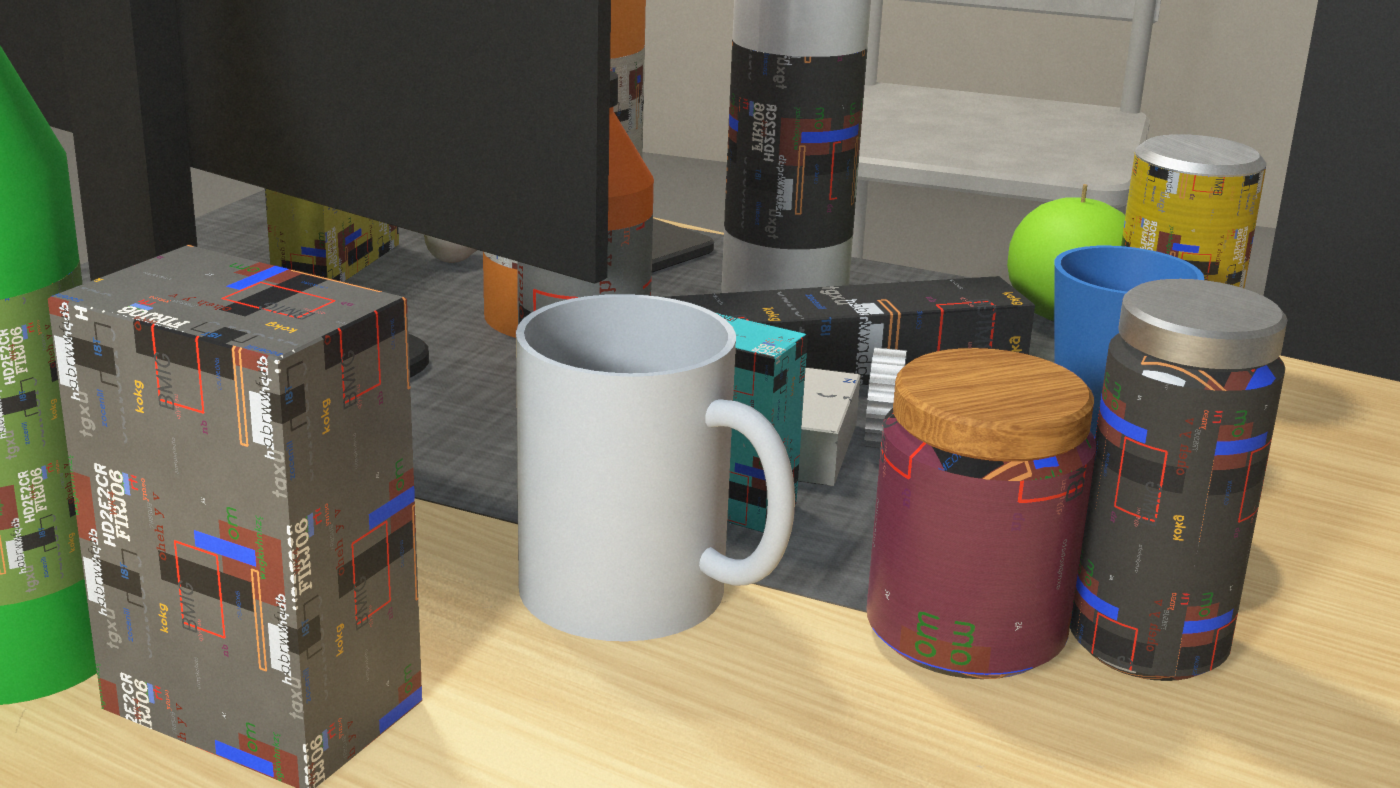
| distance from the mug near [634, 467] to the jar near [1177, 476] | 7.6 inches |
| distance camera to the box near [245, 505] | 20.1 inches |
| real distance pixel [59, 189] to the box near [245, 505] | 5.0 inches |
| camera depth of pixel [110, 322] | 20.1 inches |
